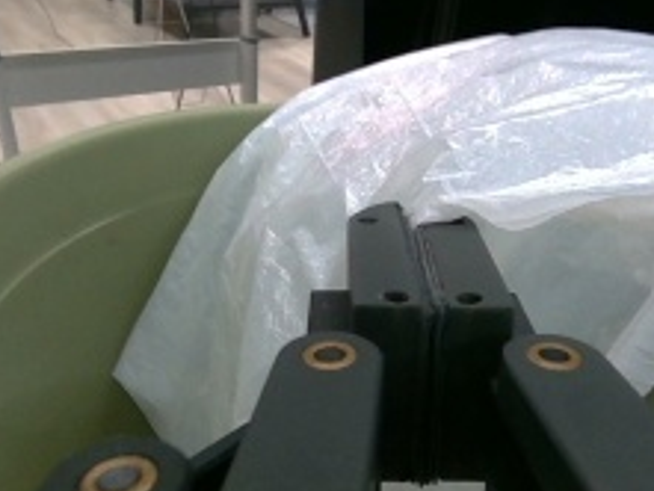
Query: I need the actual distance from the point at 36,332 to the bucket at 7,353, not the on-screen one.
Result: Best guess: 1.2 centimetres.
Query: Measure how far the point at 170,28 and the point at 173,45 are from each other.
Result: My estimate is 166.9 centimetres.
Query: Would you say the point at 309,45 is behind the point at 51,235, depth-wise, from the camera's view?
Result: yes
